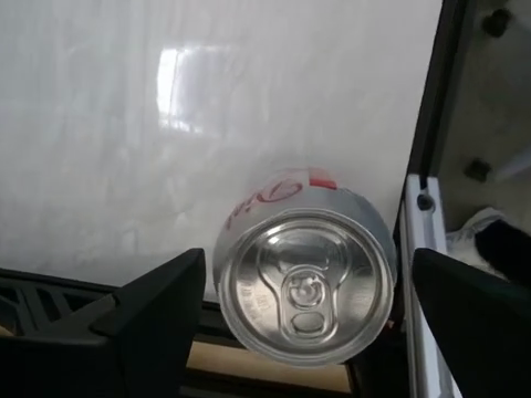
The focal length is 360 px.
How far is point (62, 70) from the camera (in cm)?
21.1
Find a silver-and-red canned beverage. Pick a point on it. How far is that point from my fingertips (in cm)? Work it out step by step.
Where the fingertips would meet: at (310, 266), depth ≈ 11.0 cm
Silver-and-red canned beverage: at (306, 252), depth ≈ 11.1 cm
Ahead = object depth - fingertip depth = 11.1 - 11.0 = 0.1 cm
Right of the fingertips ≈ -0.1 cm
Down from the fingertips ≈ -0.4 cm
Total distance = √(ahead² + right² + down²) = √(0.1² + (-0.1)² + (-0.4)²) = 0.4 cm
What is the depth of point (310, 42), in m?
0.21
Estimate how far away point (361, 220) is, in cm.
11.1
